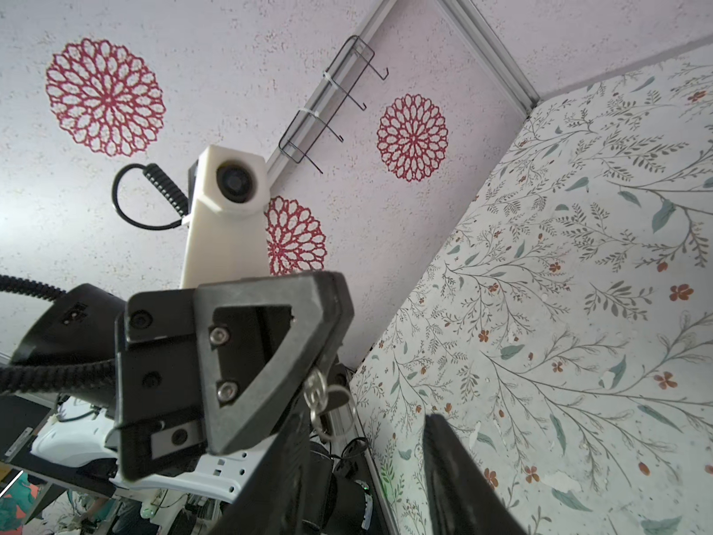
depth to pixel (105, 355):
0.19 m
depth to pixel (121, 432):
0.12 m
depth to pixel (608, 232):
0.35 m
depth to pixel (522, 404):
0.33 m
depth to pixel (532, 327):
0.37 m
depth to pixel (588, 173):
0.42 m
